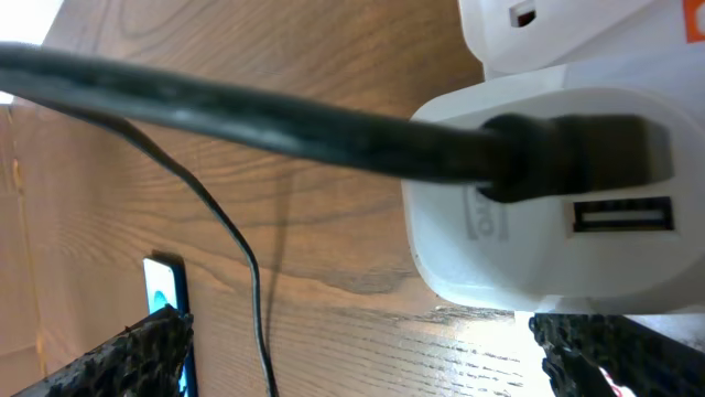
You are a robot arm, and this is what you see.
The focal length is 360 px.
lateral/vertical alignment correction for the white adapter at (x=593, y=253) -> 0.042 m right, 0.037 m up
Does the phone at (x=165, y=270) lie on the left-hand or right-hand side of the gripper? -> left
Would the phone at (x=165, y=270) remain out ahead of the end effector after it moves 0.4 m forward? Reply YES or NO. -> NO
